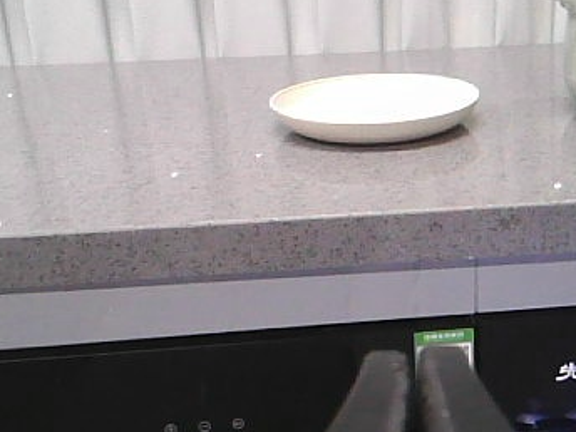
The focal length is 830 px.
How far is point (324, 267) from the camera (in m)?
0.586
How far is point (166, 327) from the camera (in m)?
0.597
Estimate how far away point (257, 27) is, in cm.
115.9
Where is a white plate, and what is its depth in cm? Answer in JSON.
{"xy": [382, 106], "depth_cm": 83.5}
